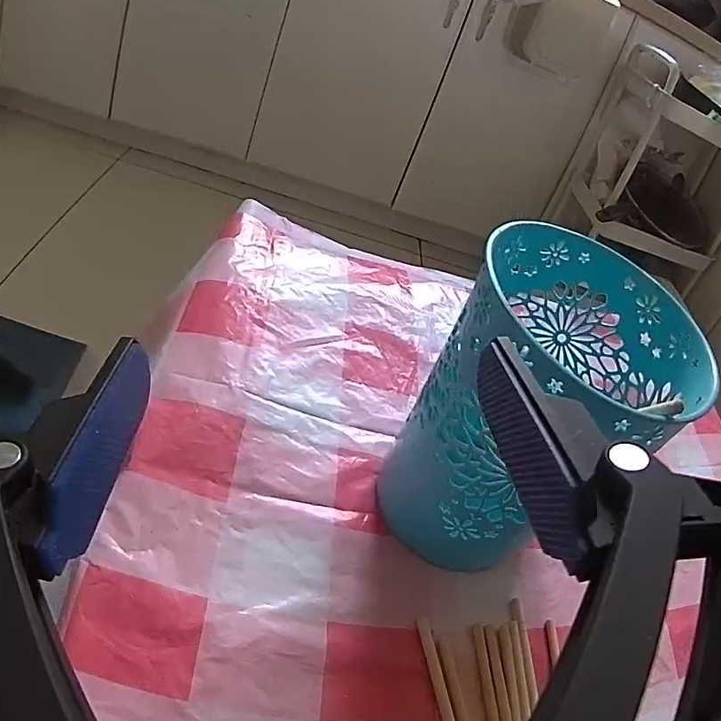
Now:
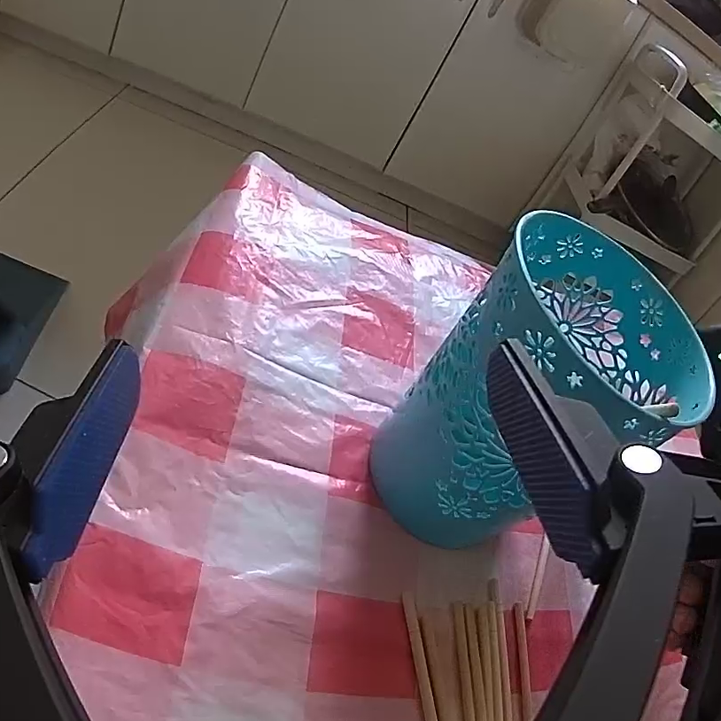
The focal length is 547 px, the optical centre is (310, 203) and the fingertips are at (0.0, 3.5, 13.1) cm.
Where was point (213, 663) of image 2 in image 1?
[221, 697]
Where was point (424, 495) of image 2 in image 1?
[430, 519]
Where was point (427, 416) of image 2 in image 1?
[422, 440]
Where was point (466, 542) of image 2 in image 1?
[482, 564]
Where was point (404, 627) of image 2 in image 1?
[420, 653]
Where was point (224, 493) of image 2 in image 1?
[227, 531]
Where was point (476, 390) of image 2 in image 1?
[464, 407]
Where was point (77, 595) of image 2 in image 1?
[83, 633]
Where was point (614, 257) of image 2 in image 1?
[602, 259]
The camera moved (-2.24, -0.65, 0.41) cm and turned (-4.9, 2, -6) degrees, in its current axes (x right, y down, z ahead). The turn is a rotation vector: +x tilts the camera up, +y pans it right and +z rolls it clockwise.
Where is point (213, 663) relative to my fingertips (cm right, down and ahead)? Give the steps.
In image 1: (221, 697)
Lens distortion: too large to triangulate
Depth by eye ≈ 16.6 cm
Right of the camera ≈ -4.1 cm
Down from the camera ≈ 19.4 cm
From the fingertips = (right, down, depth) − fingertips = (-4.1, 19.4, 16.6) − (0.0, 3.5, 13.1) = (-4.1, 15.9, 3.5) cm
Between the fingers? no
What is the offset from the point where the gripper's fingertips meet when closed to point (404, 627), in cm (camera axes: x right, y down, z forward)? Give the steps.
In image 1: (420, 653)
Lens distortion: too large to triangulate
Depth by eye ≈ 20.9 cm
Right of the camera ≈ 4.7 cm
Down from the camera ≈ 21.2 cm
From the fingertips = (right, down, depth) − fingertips = (4.7, 21.2, 20.9) − (0.0, 3.5, 13.1) = (4.7, 17.7, 7.8) cm
Between the fingers? no
